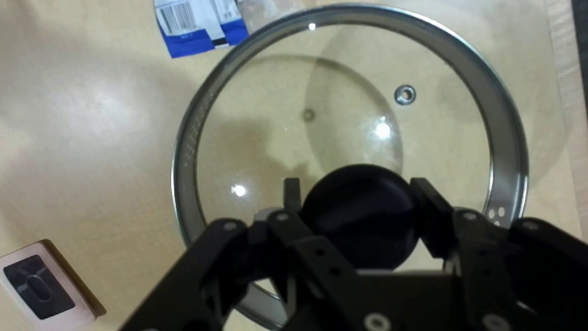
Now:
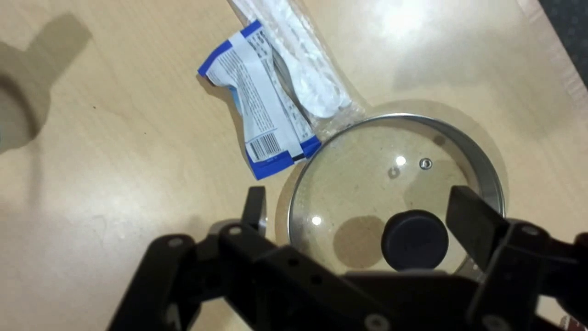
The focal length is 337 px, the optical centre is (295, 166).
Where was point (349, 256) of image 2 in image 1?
[259, 167]
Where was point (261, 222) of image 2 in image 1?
on the gripper
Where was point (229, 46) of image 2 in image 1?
out of view
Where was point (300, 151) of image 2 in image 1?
[221, 34]
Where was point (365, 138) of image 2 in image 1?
[300, 37]
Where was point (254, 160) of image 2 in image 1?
[167, 32]
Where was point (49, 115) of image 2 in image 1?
out of view
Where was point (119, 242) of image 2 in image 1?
[13, 92]
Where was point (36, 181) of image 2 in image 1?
out of view
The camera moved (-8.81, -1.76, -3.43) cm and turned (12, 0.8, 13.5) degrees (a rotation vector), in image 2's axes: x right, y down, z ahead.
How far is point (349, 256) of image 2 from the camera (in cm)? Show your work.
Match in image 1: (259, 167)
Lens distortion: small
With the camera's turn undone = (259, 167) rotated by (-12, -0.8, -13.5) degrees = (263, 247)
Disparity in x = 263 - 349 = -86 px
Pixels from centre = 263 - 295 = -32 px
Depth = (focal length × move right - pixels from centre × move ahead) / disparity = (337 × (-8.81) - (-32) × (-3.43)) / (-86) = (-2968.97 - 109.76) / (-86) = -3078.73 / (-86) = 35.8 cm
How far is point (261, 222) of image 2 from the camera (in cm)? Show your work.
Match in image 1: it moves with the camera, so can't triangulate
Depth by eye ≈ 12.9 cm
